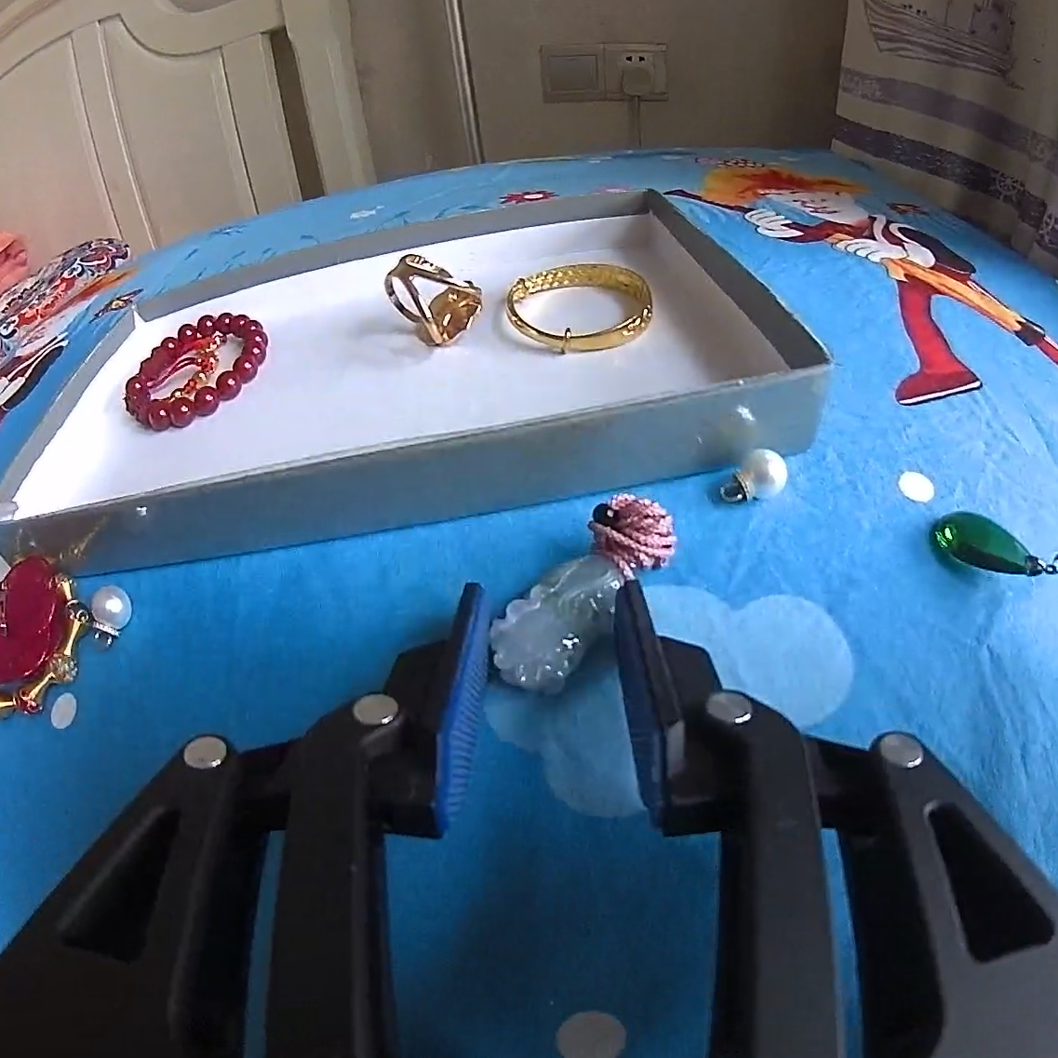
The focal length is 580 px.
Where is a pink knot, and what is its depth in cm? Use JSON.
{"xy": [630, 530], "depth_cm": 13.4}
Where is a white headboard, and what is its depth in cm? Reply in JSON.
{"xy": [160, 106], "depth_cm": 62.3}
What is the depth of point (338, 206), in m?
0.419
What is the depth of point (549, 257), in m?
0.274
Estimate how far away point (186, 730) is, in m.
0.112
